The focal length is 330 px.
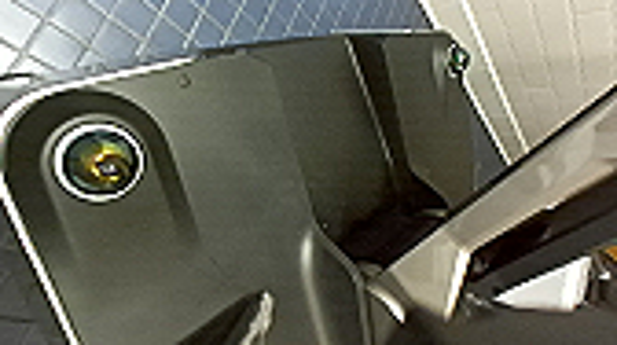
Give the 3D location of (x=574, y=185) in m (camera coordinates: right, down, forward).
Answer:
(0.182, 0.002, 0.220)

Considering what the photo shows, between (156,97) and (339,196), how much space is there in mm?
252

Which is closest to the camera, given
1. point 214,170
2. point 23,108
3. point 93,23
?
point 23,108

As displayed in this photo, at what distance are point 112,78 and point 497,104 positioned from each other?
1.449 metres

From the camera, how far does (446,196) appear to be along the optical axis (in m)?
0.518

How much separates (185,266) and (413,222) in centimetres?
30.7

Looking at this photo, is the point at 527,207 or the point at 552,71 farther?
the point at 552,71

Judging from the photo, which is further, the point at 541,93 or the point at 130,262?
the point at 541,93

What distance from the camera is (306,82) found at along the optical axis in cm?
39.4

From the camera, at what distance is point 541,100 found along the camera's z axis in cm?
122.9

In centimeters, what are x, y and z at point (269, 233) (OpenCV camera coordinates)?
(-3.4, 5.1, 32.8)

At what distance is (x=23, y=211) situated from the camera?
0.681 feet

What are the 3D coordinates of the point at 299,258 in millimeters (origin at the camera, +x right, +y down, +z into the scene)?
(-5, 82, 352)

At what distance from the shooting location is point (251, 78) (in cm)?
30.8

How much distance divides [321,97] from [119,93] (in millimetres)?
232

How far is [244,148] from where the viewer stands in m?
0.305

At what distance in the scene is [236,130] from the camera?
299mm

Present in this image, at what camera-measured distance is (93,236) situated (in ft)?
0.756

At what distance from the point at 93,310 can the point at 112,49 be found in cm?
37.9

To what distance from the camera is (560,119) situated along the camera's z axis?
4.179 feet

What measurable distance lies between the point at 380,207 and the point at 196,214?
0.950 ft

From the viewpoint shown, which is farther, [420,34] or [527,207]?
[420,34]

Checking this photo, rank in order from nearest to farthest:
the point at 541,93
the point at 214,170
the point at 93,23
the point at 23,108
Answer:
the point at 23,108 → the point at 214,170 → the point at 93,23 → the point at 541,93
